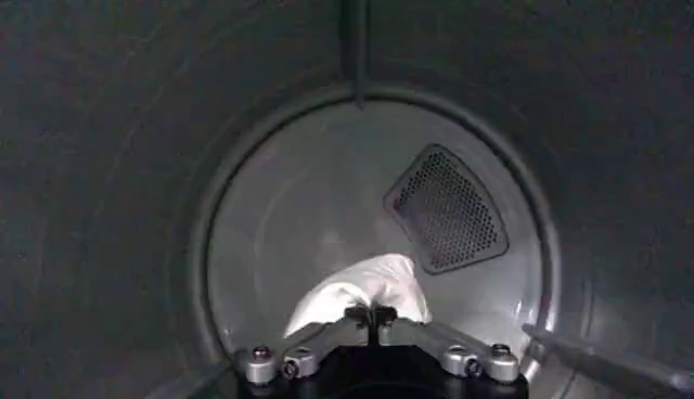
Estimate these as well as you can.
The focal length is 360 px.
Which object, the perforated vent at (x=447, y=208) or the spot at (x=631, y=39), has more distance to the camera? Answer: the perforated vent at (x=447, y=208)
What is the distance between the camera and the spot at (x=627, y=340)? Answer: 0.479 metres
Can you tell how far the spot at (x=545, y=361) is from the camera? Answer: 0.581 metres
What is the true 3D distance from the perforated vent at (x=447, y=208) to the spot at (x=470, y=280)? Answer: 0.137 metres
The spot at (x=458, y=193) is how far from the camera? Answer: 0.680 metres
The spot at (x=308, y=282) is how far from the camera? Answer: 0.695 metres
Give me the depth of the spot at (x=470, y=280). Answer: 0.654 metres
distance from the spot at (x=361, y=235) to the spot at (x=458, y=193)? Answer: 0.200 metres
